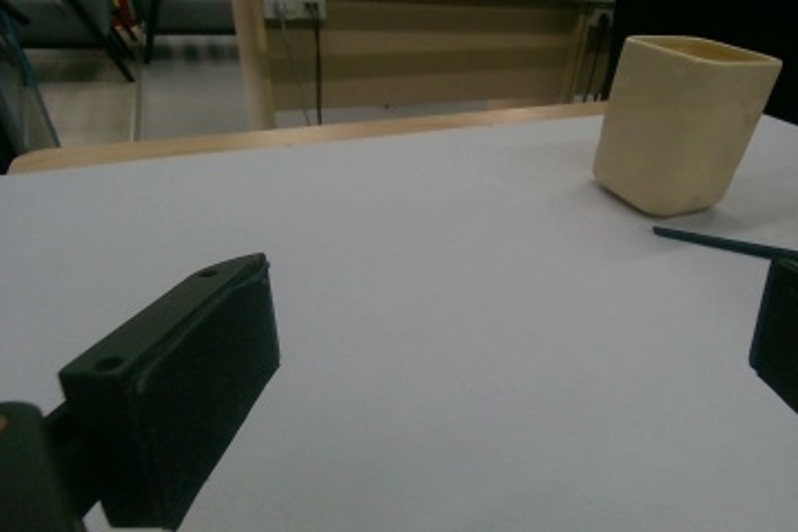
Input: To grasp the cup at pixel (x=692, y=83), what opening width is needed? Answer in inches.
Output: Roughly 4 inches.
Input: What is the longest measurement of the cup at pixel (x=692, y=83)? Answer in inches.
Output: close to 6 inches
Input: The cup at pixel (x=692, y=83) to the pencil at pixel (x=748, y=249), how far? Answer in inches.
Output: Just about 5 inches.
